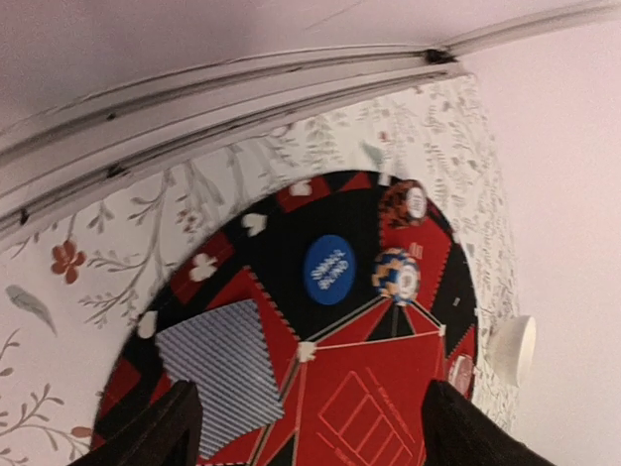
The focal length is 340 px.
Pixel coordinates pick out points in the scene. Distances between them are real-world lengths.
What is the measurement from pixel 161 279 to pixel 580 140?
1.904ft

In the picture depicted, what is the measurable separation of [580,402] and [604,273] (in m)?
0.38

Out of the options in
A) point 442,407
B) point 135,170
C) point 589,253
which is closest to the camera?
point 442,407

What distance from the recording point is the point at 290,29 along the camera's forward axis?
20.3 centimetres

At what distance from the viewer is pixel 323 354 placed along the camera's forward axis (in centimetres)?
22.9

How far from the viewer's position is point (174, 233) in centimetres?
16.4

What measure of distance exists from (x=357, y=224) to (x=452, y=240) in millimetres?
173

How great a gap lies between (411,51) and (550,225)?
387mm

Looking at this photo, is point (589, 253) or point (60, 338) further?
point (589, 253)

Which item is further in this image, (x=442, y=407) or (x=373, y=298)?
(x=373, y=298)

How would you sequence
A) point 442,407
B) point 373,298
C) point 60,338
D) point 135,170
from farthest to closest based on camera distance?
point 373,298
point 135,170
point 60,338
point 442,407

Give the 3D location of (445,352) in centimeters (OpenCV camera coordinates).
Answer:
(16.0, 14.2, 36.2)

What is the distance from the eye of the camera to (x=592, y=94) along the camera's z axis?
1.162 feet

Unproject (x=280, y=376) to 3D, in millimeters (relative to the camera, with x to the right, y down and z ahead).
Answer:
(-19, 92, 204)

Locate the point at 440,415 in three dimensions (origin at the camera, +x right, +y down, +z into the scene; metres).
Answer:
(0.036, 0.050, 0.079)

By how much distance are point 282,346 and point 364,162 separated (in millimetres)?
155

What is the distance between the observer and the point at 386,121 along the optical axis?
11.42 inches

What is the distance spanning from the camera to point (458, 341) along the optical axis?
0.39 m

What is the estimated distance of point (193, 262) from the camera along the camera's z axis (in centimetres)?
16.9

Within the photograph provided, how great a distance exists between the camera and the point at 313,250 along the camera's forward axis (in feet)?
0.72

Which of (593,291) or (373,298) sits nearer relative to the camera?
(373,298)

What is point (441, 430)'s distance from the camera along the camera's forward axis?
7.7cm

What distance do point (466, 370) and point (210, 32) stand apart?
460 millimetres
